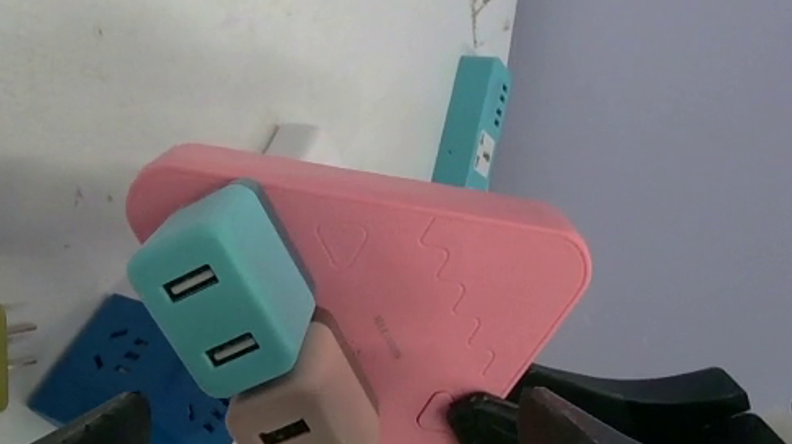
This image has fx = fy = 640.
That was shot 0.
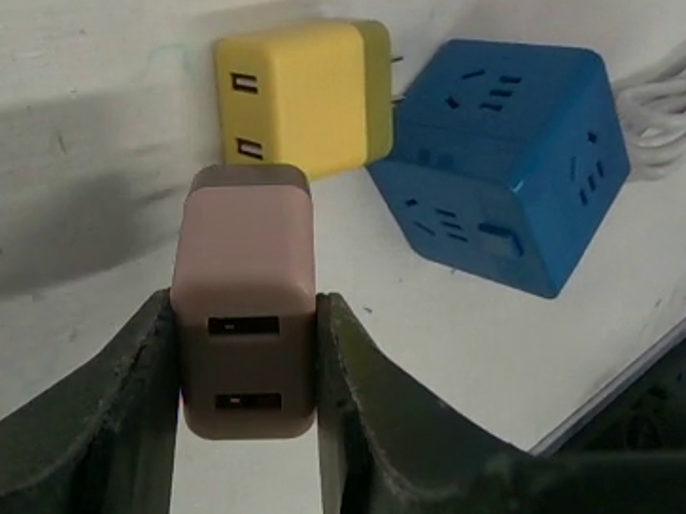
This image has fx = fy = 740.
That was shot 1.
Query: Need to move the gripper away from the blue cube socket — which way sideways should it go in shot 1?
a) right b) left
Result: b
